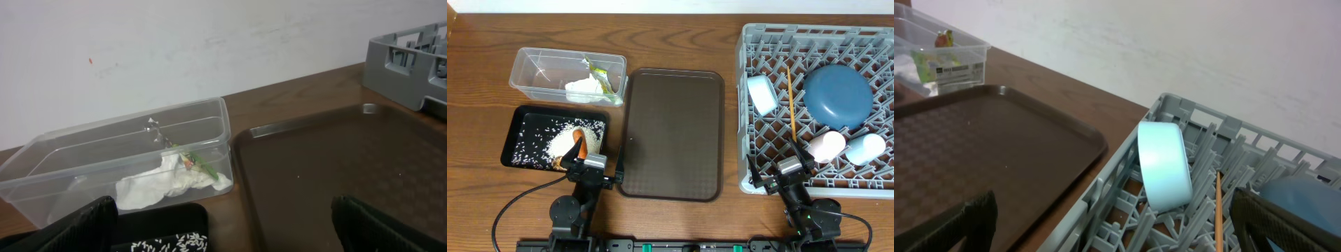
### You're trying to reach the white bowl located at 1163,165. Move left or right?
right

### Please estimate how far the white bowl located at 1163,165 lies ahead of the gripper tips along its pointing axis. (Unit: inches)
5 inches

